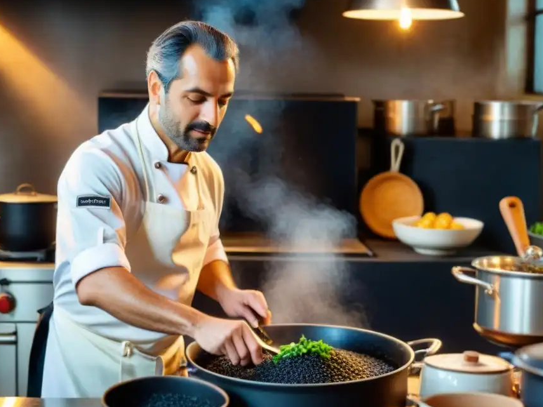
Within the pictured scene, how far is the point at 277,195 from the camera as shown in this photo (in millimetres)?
3727

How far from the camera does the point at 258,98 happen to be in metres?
3.63

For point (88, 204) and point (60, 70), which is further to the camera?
point (60, 70)

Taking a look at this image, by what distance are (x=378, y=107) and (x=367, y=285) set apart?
0.92m

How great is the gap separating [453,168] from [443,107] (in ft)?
0.92

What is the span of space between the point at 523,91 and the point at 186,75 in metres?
2.53

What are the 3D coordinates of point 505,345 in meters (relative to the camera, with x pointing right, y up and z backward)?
(0.57, -0.34, -2.04)

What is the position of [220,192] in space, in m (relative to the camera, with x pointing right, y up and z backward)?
(-0.15, 0.03, -2.50)

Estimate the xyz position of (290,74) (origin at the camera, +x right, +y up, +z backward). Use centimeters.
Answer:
(9, 61, -398)

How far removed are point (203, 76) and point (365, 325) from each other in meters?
1.72

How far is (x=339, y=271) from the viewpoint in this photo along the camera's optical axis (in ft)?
11.0

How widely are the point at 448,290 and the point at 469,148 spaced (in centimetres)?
70

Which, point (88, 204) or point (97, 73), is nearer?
point (88, 204)

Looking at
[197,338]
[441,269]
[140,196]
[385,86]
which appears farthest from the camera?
[385,86]

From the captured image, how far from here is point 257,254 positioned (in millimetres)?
3416

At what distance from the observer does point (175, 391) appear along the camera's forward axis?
145 centimetres

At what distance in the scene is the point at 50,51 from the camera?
3925 mm

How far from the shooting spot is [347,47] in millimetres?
3983

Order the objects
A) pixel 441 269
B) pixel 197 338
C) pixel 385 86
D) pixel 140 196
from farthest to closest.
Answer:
pixel 385 86
pixel 441 269
pixel 140 196
pixel 197 338

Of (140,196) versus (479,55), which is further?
(479,55)

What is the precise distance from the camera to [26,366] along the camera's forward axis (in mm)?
3242

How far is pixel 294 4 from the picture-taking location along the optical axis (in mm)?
3907

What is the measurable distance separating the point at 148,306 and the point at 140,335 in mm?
453
